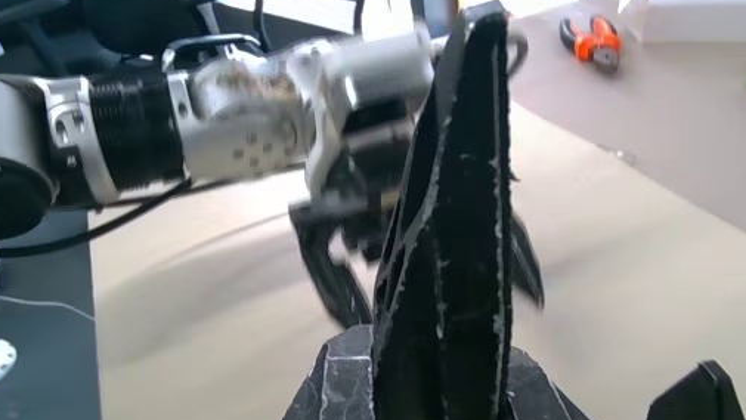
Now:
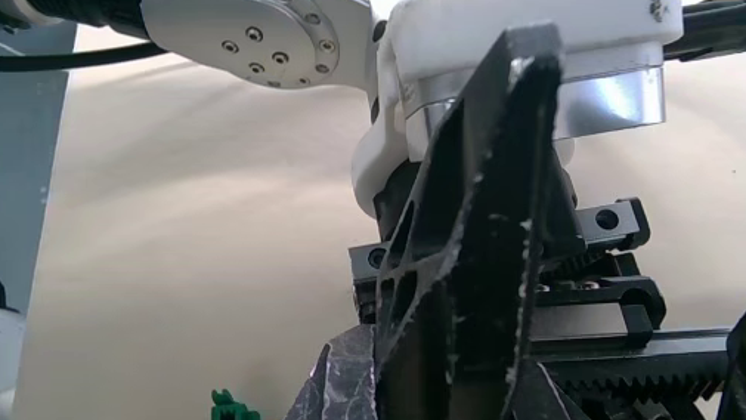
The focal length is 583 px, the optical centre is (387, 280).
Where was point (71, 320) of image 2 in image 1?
out of view
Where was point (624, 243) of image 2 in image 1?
out of view
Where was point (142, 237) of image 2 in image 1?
out of view
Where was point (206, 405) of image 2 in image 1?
out of view
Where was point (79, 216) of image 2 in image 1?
out of view
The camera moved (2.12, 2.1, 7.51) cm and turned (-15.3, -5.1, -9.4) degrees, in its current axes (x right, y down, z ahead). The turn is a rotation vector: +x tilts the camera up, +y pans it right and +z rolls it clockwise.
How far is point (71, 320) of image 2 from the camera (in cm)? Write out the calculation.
Same point in image 1: out of view, so can't triangulate
Depth ~ 19.9 cm
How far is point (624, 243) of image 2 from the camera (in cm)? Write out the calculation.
Same point in image 1: out of view, so can't triangulate
Depth ~ 14.0 cm
